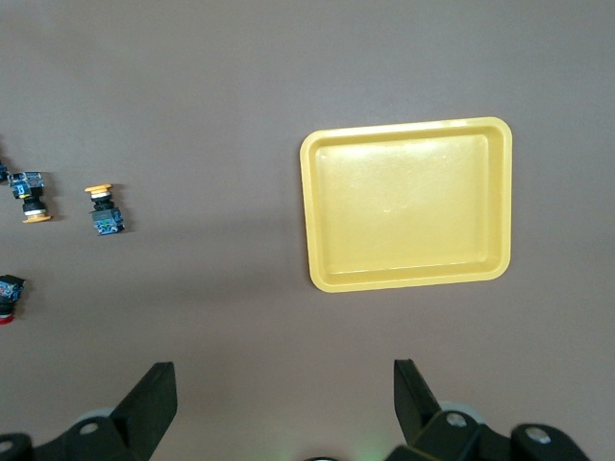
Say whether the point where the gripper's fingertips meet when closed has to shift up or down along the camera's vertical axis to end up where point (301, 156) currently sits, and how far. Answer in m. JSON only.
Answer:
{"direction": "up", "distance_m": 0.179}

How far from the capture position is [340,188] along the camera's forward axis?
0.612m

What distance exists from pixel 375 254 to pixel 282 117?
27.3cm

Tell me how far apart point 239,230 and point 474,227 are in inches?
15.54

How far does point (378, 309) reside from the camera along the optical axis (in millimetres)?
653

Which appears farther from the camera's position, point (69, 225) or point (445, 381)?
point (445, 381)

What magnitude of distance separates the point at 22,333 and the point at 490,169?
863 mm

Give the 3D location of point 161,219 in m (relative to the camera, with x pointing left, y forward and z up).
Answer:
(0.249, 0.624, 0.021)

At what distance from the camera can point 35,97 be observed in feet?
1.924

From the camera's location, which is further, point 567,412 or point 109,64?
point 567,412

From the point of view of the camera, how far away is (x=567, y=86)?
581 millimetres

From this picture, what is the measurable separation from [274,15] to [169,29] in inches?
6.40

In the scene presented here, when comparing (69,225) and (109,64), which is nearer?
(109,64)

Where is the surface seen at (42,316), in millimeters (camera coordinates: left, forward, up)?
(477, 657, -151)

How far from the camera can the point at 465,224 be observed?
62.3cm

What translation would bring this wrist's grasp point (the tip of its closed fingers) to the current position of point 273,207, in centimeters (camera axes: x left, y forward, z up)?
(5.0, 45.6, 10.0)

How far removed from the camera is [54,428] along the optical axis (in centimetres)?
69.9

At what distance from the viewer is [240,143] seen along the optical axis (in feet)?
1.968

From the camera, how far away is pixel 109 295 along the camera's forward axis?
65.0 centimetres

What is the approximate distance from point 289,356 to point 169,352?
0.218 metres

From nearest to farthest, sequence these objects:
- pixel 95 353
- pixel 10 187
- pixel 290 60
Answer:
pixel 290 60 < pixel 10 187 < pixel 95 353

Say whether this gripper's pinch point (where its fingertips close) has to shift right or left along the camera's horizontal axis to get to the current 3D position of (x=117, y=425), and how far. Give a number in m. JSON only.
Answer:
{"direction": "left", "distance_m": 0.047}

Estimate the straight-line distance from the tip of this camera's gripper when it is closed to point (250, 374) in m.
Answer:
0.559

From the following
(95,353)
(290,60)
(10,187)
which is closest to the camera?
(290,60)

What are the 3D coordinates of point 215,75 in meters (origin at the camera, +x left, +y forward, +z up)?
(0.147, 0.580, 0.246)

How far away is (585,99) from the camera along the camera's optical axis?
23.02 inches

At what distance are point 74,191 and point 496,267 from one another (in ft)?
2.345
